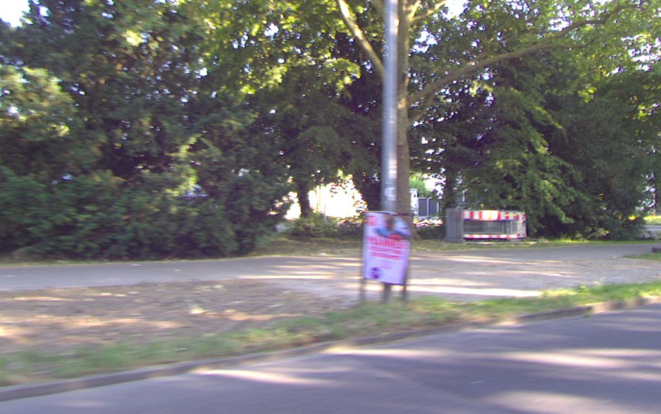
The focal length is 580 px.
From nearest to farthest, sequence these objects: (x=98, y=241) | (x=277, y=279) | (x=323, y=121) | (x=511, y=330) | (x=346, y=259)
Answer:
(x=511, y=330) → (x=277, y=279) → (x=98, y=241) → (x=346, y=259) → (x=323, y=121)

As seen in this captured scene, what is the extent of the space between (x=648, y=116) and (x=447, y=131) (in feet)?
45.3

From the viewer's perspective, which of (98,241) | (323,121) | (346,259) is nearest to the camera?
(98,241)

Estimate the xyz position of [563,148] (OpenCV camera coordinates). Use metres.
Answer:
(10.04, -2.48, 26.77)

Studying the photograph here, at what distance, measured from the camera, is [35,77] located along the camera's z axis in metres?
12.5

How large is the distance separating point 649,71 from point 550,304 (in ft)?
85.9

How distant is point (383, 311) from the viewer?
25.6 ft

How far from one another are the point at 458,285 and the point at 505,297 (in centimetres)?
123

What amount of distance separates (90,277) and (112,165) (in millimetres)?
4689

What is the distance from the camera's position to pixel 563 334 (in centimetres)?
801

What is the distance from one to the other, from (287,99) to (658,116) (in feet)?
68.7

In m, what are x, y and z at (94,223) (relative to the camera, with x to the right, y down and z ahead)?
(-5.32, 0.37, 12.59)

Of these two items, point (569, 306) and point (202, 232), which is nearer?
point (569, 306)

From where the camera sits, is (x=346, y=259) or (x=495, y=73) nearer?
(x=346, y=259)

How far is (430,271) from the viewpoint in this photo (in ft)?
44.1

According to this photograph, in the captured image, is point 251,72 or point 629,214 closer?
point 251,72

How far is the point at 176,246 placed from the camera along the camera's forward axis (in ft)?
43.5

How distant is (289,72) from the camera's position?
24138 mm

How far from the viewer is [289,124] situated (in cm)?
2034

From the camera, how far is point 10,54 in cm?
1229

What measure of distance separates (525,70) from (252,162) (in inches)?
623

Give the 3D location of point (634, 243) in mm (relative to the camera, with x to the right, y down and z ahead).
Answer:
(11221, 1304, 23454)

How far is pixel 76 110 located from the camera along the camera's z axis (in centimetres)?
1547
